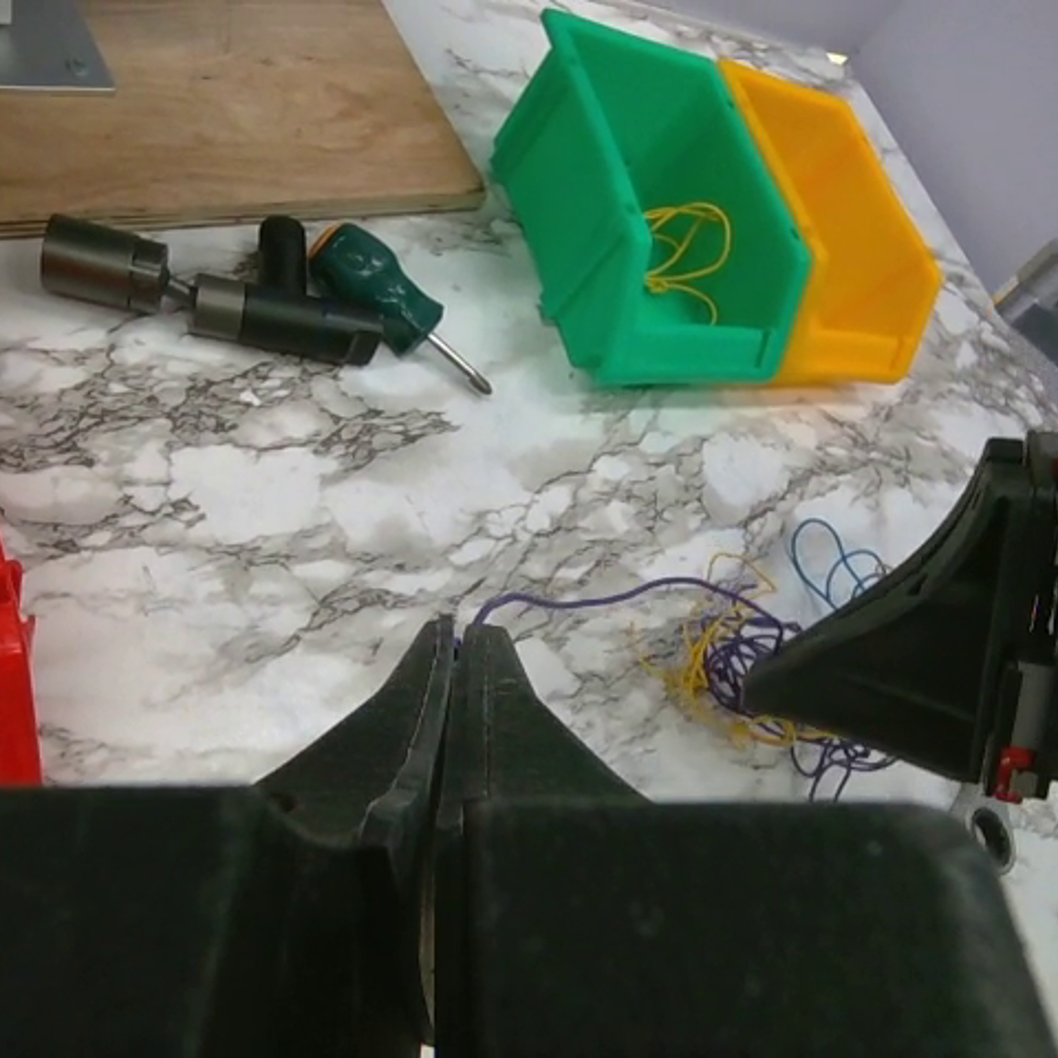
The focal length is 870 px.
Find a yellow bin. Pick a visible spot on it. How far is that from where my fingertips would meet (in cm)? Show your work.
Where the fingertips would meet: at (467, 648), depth ≈ 14.9 cm
Yellow bin: at (873, 287), depth ≈ 53.2 cm
Ahead = object depth − fingertip depth = 53.2 − 14.9 = 38.3 cm
Right of the fingertips ≈ 23.6 cm
Down from the fingertips ≈ -17.5 cm
Total distance = √(ahead² + right² + down²) = √(38.3² + 23.6² + (-17.5)²) = 48.3 cm
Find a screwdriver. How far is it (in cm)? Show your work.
Pixel: (353, 263)
Opposite edges: (323, 236), (492, 391)
Apparent size = √((492 − 323)² + (391 − 236)²) = 229 px
True size ≈ 9.8 cm
Distance = focal length × true size / apparent size = 870 × 9.8 / 229 = 37.2 cm
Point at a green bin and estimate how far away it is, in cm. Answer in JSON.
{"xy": [602, 133], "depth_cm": 39.6}
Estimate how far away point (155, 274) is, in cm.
31.7
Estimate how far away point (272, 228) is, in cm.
36.4
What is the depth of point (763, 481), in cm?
47.3
